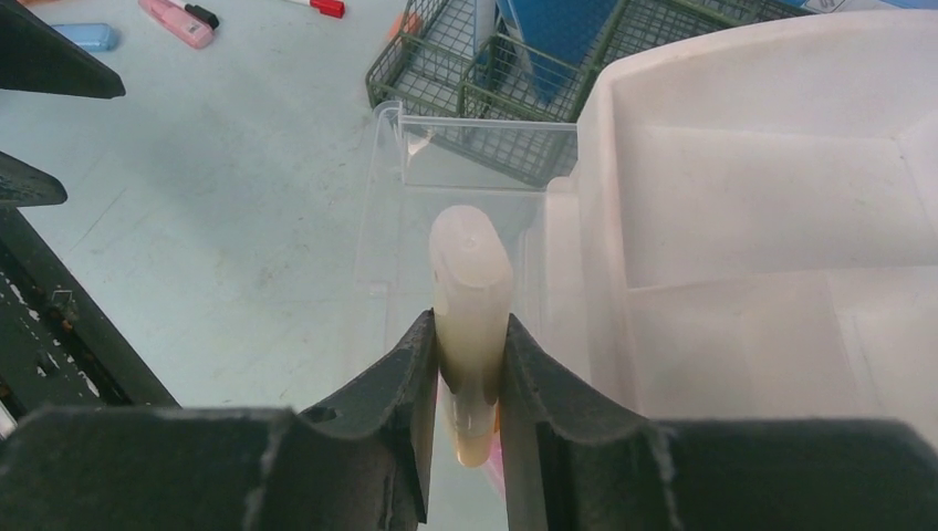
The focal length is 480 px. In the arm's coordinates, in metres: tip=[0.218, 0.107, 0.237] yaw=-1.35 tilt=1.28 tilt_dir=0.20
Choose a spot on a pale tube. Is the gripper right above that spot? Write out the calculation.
Pale tube: pixel (470, 264)
Spot straight below the gripper: (467, 319)
Error right in the image ~ -0.002 m
Error up in the image ~ 0.000 m
Image right, in the arm's axes = (cos(yaw), sin(yaw)) = (cos(-1.35), sin(-1.35)) = (0.219, -0.976)
Image up, in the arm's axes = (-sin(yaw), cos(yaw)) = (0.976, 0.219)
Move = error right * image right + error up * image up = -0.002 * (0.219, -0.976) + 0.000 * (0.976, 0.219) = (0.000, 0.002) m
New position = tip + move = (0.218, 0.107) + (0.000, 0.002) = (0.218, 0.109) m
Distance to move = sqrt(0.000**2 + 0.002**2) = 0.002 m
Lined up (within 0.02 m)? 0.002 < 0.02, so yes
